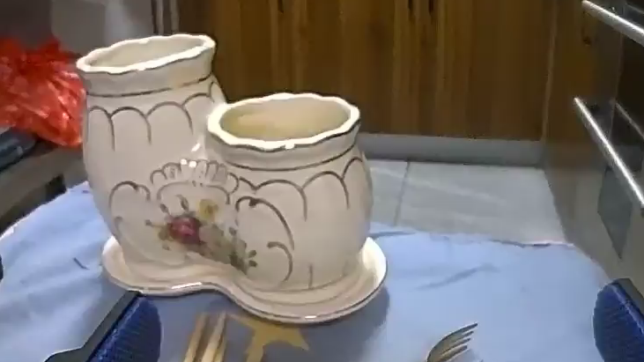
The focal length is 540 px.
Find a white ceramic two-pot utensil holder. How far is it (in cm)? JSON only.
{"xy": [254, 210], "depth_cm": 25.5}
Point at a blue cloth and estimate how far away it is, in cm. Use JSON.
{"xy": [440, 277], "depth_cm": 34.0}
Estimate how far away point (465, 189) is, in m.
1.59
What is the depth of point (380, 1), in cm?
158.9
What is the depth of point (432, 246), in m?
0.37
